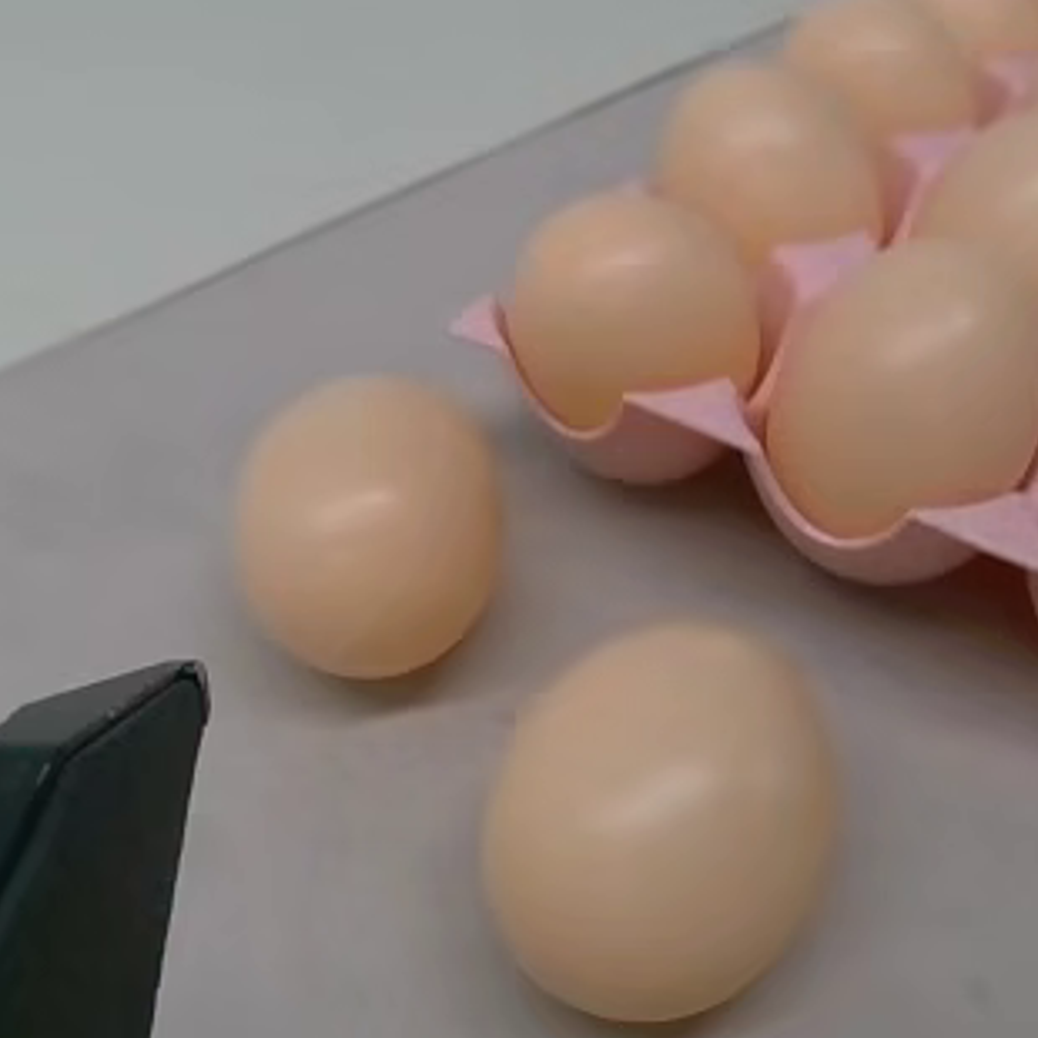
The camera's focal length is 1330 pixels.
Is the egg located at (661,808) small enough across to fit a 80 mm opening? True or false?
True
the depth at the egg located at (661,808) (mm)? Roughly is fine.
Its depth is about 143 mm.
